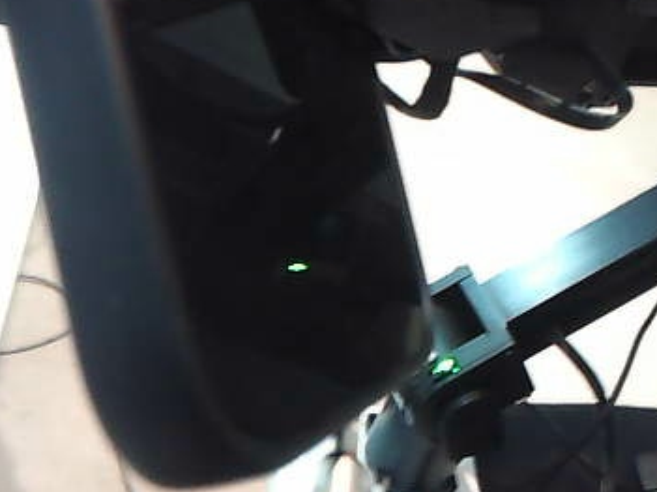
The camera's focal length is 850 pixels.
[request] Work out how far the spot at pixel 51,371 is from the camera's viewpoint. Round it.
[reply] The depth is 1.5 meters.
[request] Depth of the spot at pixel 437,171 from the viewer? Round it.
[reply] Roughly 2.4 meters.
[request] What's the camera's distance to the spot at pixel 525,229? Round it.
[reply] The spot at pixel 525,229 sits about 2.3 meters away.
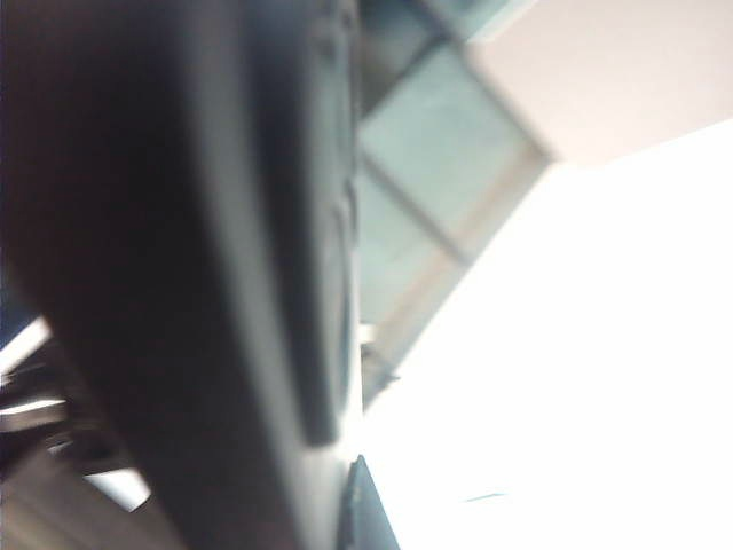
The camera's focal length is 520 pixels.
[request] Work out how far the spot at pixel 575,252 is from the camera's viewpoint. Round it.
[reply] The depth is 0.8 meters.
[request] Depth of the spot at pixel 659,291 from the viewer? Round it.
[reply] Roughly 0.6 meters.
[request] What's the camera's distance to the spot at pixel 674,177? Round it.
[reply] The spot at pixel 674,177 sits about 0.8 meters away.
